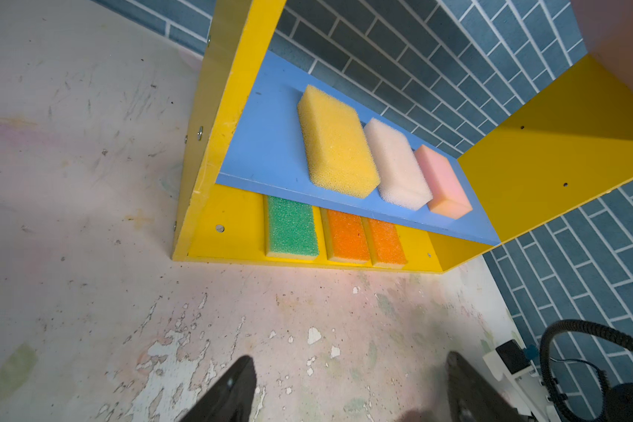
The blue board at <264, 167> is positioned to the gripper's left.
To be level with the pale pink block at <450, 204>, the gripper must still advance 0.26 m.
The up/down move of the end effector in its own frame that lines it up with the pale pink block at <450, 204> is 0.05 m down.
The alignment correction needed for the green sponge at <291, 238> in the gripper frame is 0.07 m left and 0.08 m down.
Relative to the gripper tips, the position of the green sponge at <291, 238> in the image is higher.
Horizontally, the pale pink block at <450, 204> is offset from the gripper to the right.
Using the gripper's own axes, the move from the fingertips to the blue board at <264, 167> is 0.07 m left, 0.03 m up and 0.14 m forward.
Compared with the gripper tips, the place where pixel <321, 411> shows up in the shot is lower.
